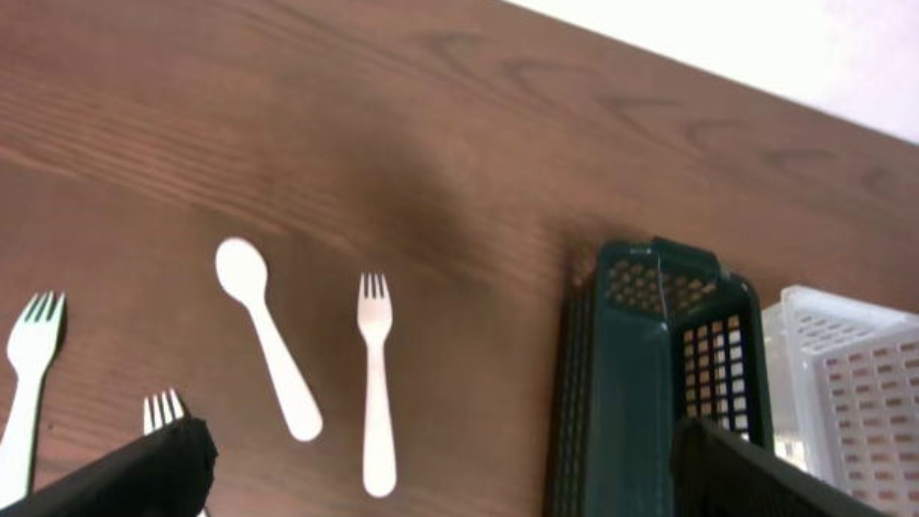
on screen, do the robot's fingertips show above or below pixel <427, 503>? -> Above
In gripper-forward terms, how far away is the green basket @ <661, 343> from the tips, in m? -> 0.278 meters
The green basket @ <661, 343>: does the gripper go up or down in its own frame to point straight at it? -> Down
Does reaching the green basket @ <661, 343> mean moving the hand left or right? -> Right
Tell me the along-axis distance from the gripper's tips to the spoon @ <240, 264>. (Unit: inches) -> 10.1 inches
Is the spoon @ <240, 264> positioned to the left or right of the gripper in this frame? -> Left
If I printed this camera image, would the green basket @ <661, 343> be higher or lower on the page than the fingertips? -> Higher
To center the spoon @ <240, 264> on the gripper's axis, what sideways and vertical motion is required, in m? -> Left by 0.146 meters, then down by 0.083 meters
